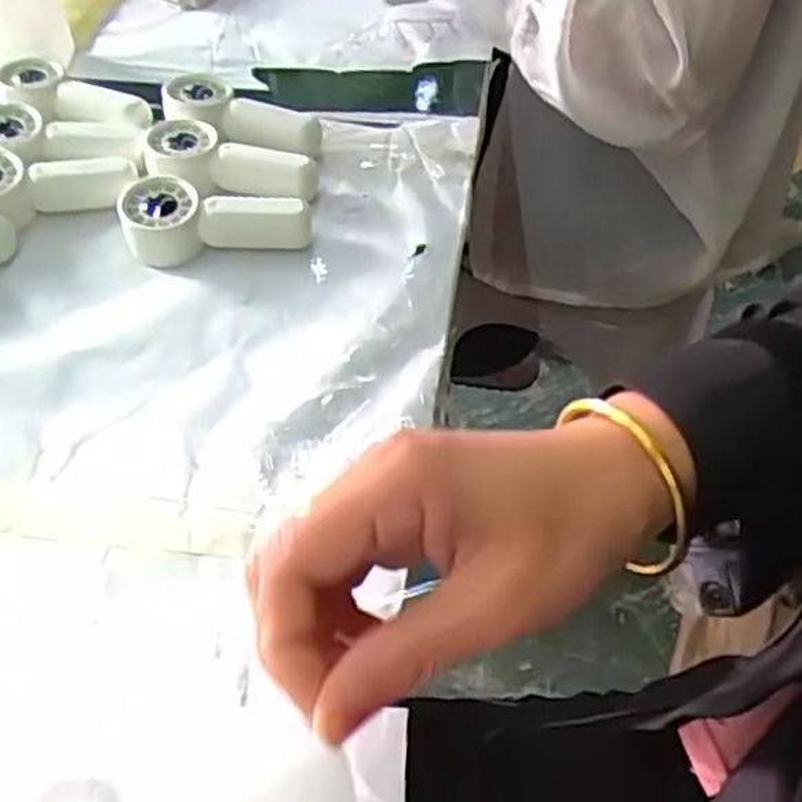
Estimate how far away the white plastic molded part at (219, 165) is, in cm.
55.5
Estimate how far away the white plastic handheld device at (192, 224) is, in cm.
51.6
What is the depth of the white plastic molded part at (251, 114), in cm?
58.4
